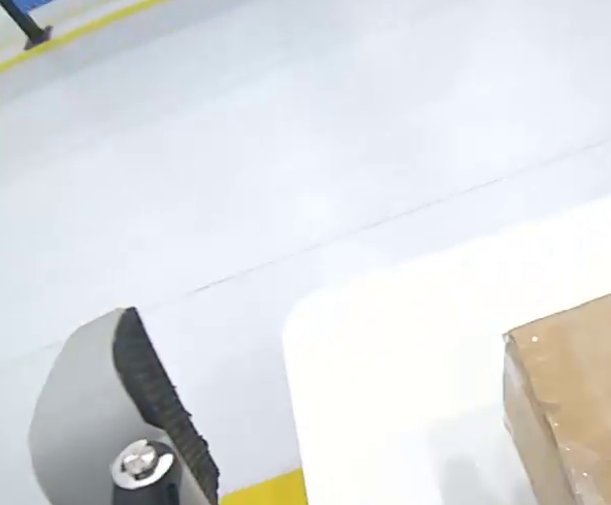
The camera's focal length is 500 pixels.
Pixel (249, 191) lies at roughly 1.7 metres from the camera.
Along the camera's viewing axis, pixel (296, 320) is 0.5 metres out.
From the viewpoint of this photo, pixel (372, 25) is 2.0 metres away.
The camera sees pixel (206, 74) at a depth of 2.2 metres.
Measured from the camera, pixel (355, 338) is 0.5 metres away.
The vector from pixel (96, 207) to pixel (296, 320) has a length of 1.6 metres.
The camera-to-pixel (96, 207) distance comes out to 1.9 metres.
